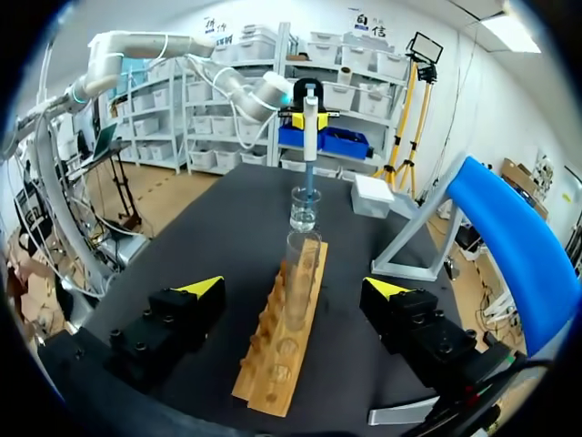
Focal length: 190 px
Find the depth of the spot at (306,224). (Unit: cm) around 42.7 cm
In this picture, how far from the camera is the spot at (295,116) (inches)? around 12.7 in
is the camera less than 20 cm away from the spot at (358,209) no
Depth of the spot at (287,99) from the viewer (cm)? around 50.3 cm
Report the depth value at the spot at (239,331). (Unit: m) around 0.234 m
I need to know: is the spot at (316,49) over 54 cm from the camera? yes
